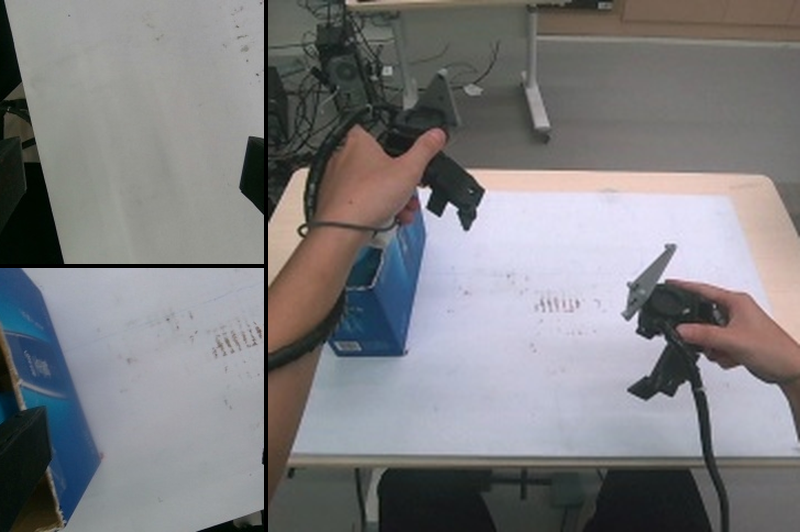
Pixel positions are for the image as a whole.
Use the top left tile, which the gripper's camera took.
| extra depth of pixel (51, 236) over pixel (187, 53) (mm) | 126 |
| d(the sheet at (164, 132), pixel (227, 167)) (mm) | 55 |
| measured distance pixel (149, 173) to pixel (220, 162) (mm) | 56 |
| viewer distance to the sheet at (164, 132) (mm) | 196 |
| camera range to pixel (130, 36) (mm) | 201 |
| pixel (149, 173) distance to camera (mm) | 195 |
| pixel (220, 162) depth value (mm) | 194 |
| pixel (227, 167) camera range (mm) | 193 |
